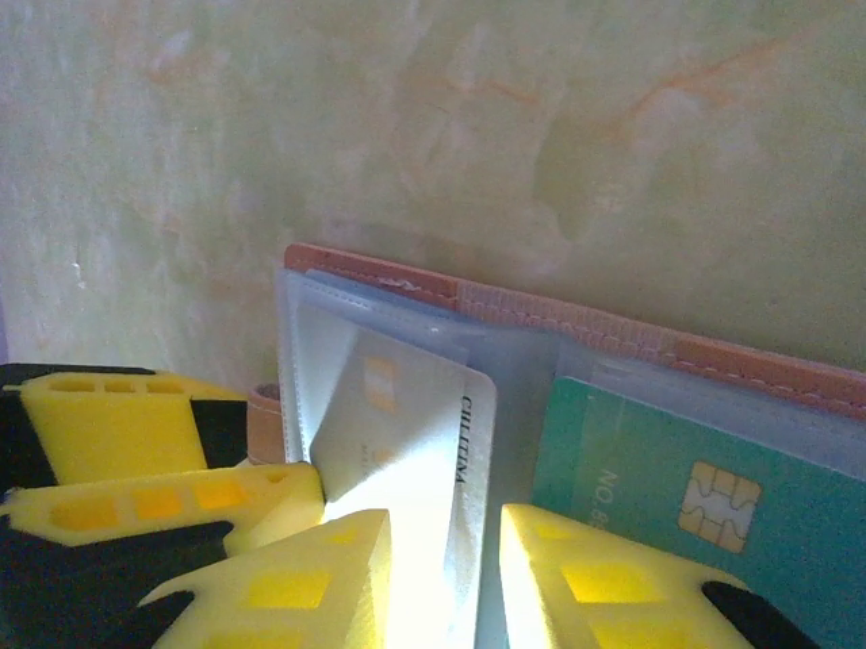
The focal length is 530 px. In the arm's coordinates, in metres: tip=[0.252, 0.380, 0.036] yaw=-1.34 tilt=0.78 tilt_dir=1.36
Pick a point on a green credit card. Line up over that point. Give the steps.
Green credit card: pixel (684, 487)
Spot straight below the gripper: (466, 520)
Gap right in the image ~ 0.037 m
Gap up in the image ~ 0.016 m
Image right, in the arm's axes = (cos(yaw), sin(yaw)) = (cos(-1.34), sin(-1.34)) = (0.229, -0.973)
Image up, in the arm's axes = (-sin(yaw), cos(yaw)) = (0.973, 0.229)
Move = gap right * image right + gap up * image up = 0.037 * (0.229, -0.973) + 0.016 * (0.973, 0.229) = (0.024, -0.032) m
Goal = tip + move = (0.252, 0.380) + (0.024, -0.032) = (0.276, 0.348) m
Length of the move = sqrt(0.024**2 + (-0.032)**2) = 0.040 m
Lined up to begin with (within 0.02 m)? 0.040 >= 0.02, so no
